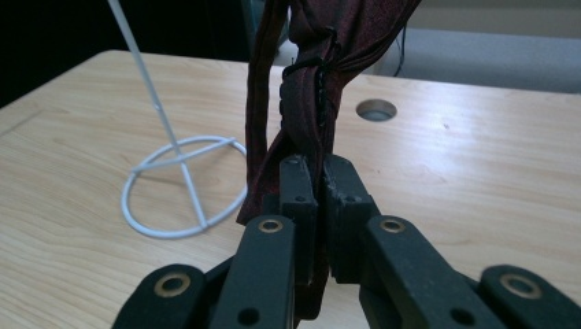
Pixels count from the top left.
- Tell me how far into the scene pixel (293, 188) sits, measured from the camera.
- 8.4 centimetres.
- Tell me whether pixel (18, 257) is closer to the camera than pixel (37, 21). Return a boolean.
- True
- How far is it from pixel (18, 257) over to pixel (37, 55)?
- 85.2 centimetres.
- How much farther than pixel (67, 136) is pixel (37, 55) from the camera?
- 45.7 centimetres.
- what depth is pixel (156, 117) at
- 40.1 centimetres.
